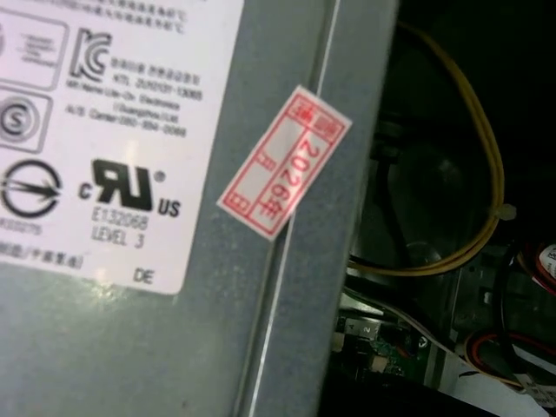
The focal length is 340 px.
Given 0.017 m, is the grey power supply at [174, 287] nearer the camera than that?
no
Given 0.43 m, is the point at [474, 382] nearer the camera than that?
yes
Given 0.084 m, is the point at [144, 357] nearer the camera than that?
yes
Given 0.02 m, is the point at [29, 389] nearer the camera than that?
no
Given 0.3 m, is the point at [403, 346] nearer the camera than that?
yes
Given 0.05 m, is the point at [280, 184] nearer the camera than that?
yes
